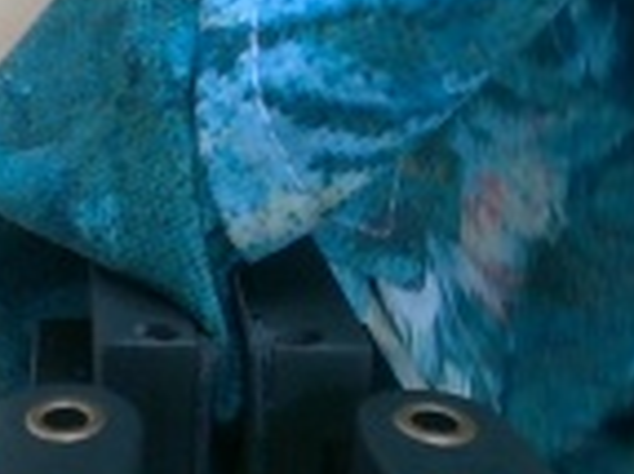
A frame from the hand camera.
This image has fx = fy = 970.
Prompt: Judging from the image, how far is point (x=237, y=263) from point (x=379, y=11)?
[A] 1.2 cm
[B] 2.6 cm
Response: B

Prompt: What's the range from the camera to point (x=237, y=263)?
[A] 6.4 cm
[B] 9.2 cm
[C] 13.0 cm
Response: B

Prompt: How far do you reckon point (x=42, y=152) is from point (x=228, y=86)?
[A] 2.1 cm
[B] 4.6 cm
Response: A

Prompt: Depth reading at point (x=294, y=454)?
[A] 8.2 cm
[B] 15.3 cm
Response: A

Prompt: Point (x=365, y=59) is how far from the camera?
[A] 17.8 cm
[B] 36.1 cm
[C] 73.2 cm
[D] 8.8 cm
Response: D

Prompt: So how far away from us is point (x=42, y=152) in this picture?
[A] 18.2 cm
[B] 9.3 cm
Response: B

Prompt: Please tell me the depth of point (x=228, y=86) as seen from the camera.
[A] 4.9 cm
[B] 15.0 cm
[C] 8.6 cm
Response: C

